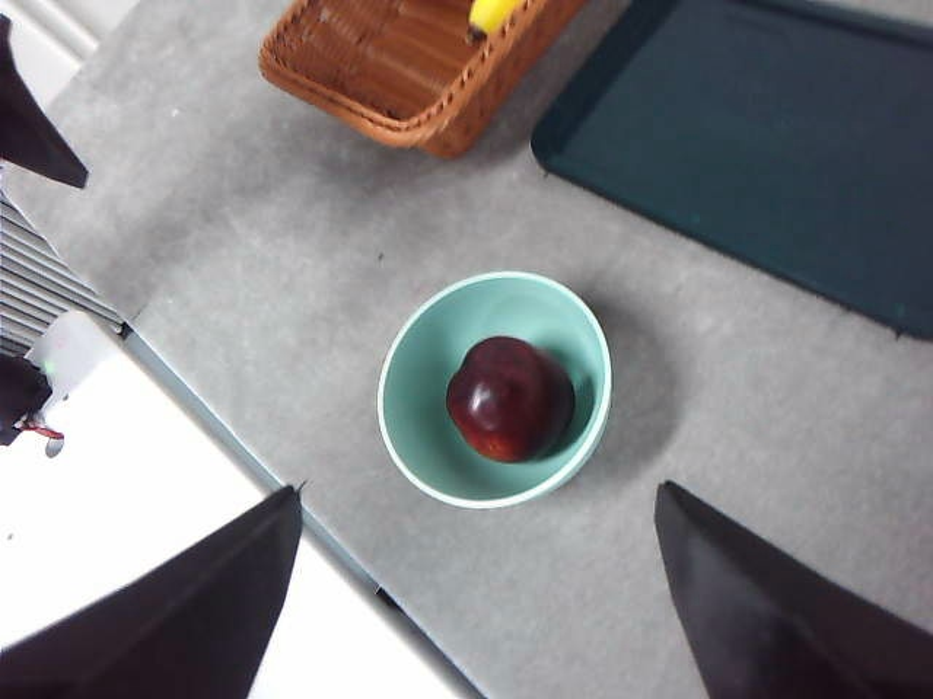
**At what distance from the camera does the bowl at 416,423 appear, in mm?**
Its depth is about 348 millimeters.

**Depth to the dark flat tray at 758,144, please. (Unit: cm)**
Around 36.6 centimeters.

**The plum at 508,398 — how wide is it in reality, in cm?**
It measures about 6.1 centimeters.

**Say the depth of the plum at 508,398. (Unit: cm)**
Around 30.6 centimeters.

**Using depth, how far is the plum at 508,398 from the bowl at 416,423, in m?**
I get 0.065 meters.

